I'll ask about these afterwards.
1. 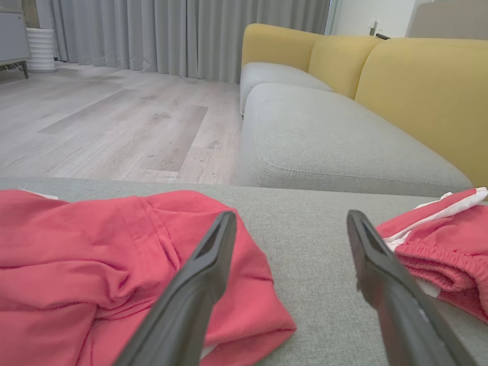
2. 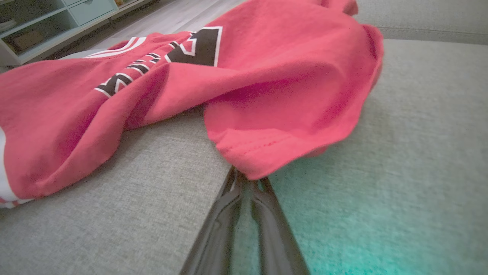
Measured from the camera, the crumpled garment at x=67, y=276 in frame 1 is 0.17 m away.
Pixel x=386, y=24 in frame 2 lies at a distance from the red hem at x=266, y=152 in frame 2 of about 0.41 m.
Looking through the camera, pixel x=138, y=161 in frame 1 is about 1.31 m away.
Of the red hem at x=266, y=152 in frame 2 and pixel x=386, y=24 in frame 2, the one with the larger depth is pixel x=386, y=24 in frame 2.
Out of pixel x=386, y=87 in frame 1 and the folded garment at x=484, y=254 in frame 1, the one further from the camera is pixel x=386, y=87 in frame 1.
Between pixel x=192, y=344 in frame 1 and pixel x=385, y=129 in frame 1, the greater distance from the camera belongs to pixel x=385, y=129 in frame 1.
